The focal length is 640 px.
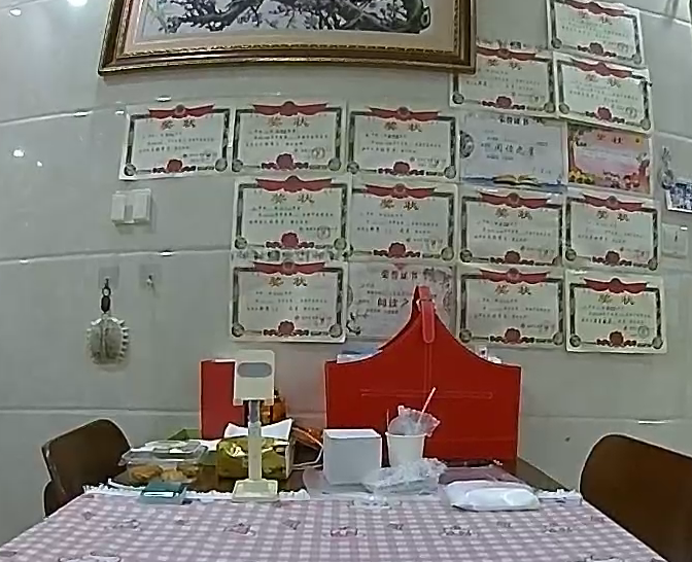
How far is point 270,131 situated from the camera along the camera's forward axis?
1553 millimetres

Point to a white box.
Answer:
(351,456)

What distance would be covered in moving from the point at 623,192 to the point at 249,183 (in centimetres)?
94.0

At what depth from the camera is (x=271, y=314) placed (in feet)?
4.96

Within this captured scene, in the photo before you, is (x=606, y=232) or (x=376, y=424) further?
(x=606, y=232)

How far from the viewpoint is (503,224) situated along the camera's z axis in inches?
60.30

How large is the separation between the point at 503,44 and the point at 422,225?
55.2cm

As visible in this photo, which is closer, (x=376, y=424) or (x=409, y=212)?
(x=376, y=424)

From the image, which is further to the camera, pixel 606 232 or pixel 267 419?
pixel 606 232

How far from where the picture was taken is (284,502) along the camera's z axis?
93.2 cm

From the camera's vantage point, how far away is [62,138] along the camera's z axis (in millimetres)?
1556

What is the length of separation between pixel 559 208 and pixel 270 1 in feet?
3.01

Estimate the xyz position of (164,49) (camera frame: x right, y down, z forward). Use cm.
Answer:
(-47.5, -62.6, 156.0)

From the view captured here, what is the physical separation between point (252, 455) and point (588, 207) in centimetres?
105.0

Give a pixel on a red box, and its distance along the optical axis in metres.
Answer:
(474, 409), 1.283 metres

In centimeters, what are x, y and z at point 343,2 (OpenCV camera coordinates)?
(-1.8, -74.2, 157.1)

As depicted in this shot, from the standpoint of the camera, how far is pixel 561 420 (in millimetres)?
1488

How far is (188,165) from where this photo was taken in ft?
5.07

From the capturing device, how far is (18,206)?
154.1cm
